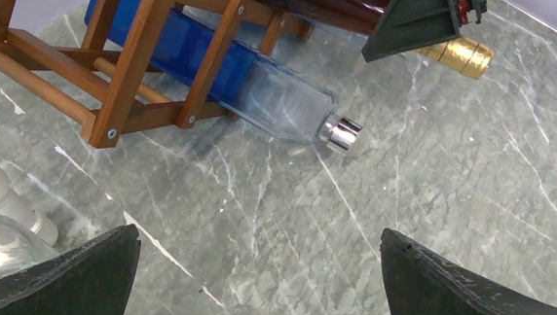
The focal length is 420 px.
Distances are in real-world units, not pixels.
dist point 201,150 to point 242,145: 47 mm
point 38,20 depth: 532 mm
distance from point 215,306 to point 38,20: 419 mm
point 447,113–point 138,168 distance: 372 mm
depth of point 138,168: 452 mm
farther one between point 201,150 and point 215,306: point 201,150
